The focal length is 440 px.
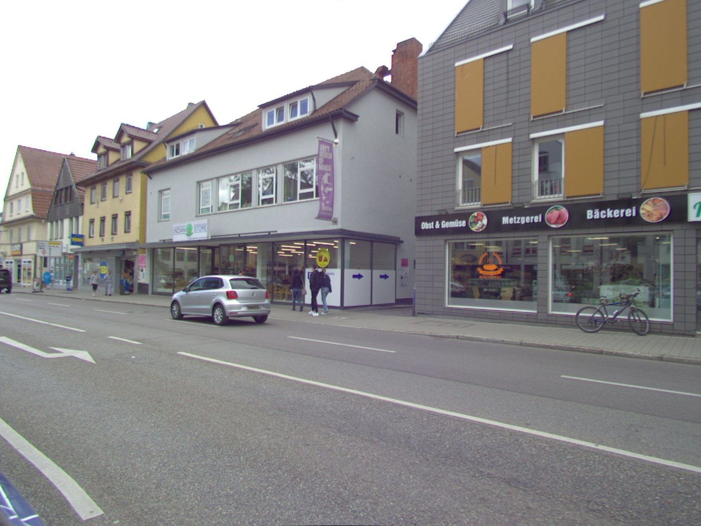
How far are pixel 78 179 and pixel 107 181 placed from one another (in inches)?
200

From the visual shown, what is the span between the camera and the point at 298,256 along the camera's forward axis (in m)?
38.5

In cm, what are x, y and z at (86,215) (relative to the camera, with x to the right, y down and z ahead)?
(-2202, -381, 3595)

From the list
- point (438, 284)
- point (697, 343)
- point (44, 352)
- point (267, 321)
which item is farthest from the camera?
point (438, 284)

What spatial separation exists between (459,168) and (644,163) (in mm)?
5156

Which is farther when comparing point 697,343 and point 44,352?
point 697,343

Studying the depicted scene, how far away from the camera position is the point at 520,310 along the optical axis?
13166mm

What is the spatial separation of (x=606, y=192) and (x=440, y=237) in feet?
16.2

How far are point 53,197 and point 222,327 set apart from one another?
4546 centimetres

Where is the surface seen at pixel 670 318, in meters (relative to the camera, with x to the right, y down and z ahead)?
(7.91, 1.33, 10.98)

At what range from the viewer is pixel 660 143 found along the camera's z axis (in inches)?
432

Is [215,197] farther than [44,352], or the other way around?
[215,197]

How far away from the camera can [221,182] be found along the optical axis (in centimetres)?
2410

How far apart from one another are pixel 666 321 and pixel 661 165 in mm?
3746

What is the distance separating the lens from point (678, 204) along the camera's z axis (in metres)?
10.7

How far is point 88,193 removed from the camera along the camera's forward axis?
1407 inches

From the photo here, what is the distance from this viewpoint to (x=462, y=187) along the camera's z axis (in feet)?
47.9

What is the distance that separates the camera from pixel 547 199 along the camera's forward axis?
498 inches

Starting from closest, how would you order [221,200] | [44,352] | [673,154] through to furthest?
[44,352]
[673,154]
[221,200]

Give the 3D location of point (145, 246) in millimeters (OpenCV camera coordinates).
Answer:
(-12925, -1043, 27289)

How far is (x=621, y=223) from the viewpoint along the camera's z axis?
454 inches

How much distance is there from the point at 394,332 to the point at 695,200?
773cm

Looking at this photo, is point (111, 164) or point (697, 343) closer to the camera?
point (697, 343)
